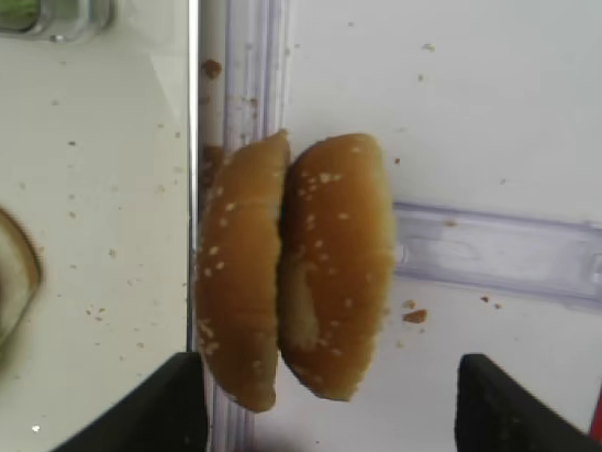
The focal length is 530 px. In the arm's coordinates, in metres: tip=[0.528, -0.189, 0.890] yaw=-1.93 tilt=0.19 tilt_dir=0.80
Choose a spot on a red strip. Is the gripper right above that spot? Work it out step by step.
Red strip: pixel (601, 426)
Where the gripper would land: (352, 328)
Error right in the image ≈ 0.103 m
Error up in the image ≈ -0.082 m
Image right, in the arm's axes = (cos(yaw), sin(yaw)) = (cos(-1.93), sin(-1.93)) = (-0.352, -0.936)
Image up, in the arm's axes = (-sin(yaw), cos(yaw)) = (0.936, -0.352)
Move = error right × image right + error up × image up = 0.103 × (-0.352, -0.936) + (-0.082) × (0.936, -0.352) = (-0.113, -0.068) m
Goal = tip + move = (0.528, -0.189) + (-0.113, -0.068) = (0.415, -0.257) m
Distance to move = √((-0.113)² + (-0.068)²) = 0.132 m
Lined up (within 0.02 m)? 0.132 ≥ 0.02, so no
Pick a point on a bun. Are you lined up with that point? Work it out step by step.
Bun: pixel (337, 226)
Where the gripper would land: (352, 328)
Error right in the image ≈ -0.005 m
Error up in the image ≈ 0.028 m
Image right, in the arm's axes = (cos(yaw), sin(yaw)) = (cos(-1.93), sin(-1.93)) = (-0.352, -0.936)
Image up, in the arm's axes = (-sin(yaw), cos(yaw)) = (0.936, -0.352)
Move = error right × image right + error up × image up = -0.005 × (-0.352, -0.936) + 0.028 × (0.936, -0.352) = (0.028, -0.005) m
Goal = tip + move = (0.528, -0.189) + (0.028, -0.005) = (0.556, -0.194) m
Distance to move = √(0.028² + (-0.005)²) = 0.028 m
Lined up (within 0.02 m)? 0.028 ≥ 0.02, so no
